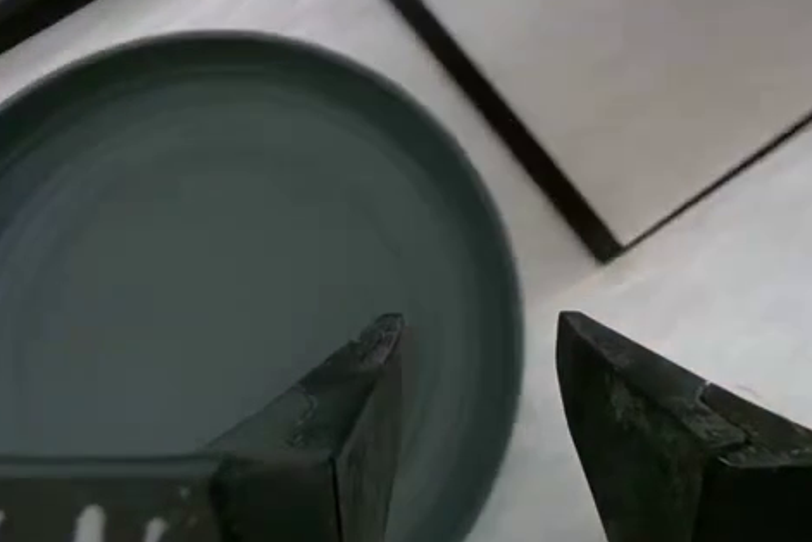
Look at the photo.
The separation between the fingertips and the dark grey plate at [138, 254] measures 14.6 cm.
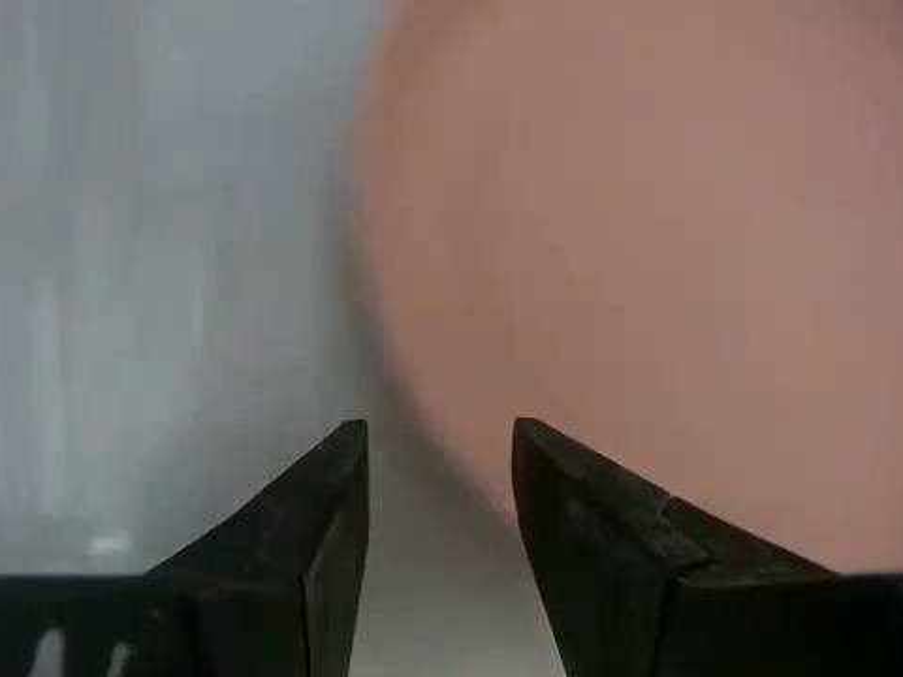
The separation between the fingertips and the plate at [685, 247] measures 8.9 cm.
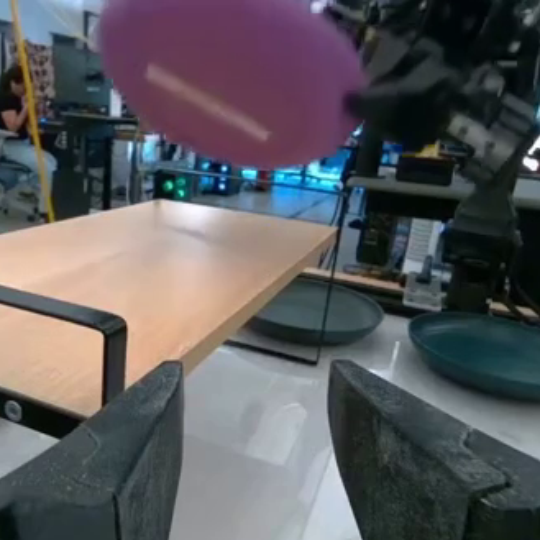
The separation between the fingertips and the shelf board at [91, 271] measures 23.5 cm.
